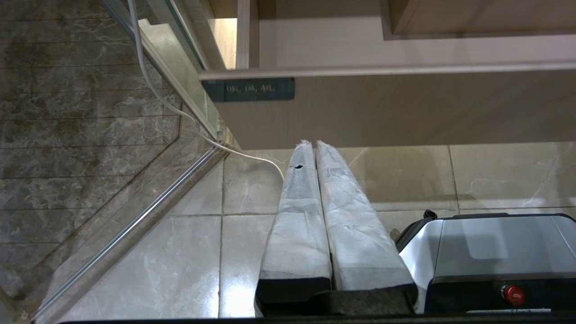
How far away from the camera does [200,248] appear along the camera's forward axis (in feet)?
2.14

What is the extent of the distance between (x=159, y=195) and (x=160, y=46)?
36.1 centimetres

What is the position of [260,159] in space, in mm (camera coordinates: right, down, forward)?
(-64, -11, 704)

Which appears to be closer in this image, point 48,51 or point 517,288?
point 517,288

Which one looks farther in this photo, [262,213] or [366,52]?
[262,213]

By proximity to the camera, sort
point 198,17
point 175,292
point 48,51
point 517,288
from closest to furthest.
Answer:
1. point 517,288
2. point 198,17
3. point 175,292
4. point 48,51

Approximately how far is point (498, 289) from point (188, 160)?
2.046ft

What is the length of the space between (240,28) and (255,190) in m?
0.38

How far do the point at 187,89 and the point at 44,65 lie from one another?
1.818 feet

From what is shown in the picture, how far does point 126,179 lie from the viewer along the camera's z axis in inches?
26.62

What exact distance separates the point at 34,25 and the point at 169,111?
0.47m

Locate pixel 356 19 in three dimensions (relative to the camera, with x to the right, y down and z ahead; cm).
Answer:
(12.3, -25.7, 51.8)

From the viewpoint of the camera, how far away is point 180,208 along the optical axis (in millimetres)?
674

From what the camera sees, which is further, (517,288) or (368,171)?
(368,171)

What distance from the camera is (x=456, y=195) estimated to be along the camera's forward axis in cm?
68.4

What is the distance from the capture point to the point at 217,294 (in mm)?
629

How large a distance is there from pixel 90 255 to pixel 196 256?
0.742ft

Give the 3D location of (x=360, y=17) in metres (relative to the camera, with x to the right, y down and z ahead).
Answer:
(0.129, -0.259, 0.518)

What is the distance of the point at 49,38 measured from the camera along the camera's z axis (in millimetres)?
788

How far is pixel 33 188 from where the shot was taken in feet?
2.23

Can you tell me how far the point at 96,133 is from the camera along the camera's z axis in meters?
0.71

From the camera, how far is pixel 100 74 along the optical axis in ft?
2.47

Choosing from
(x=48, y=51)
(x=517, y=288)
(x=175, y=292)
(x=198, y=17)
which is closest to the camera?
(x=517, y=288)
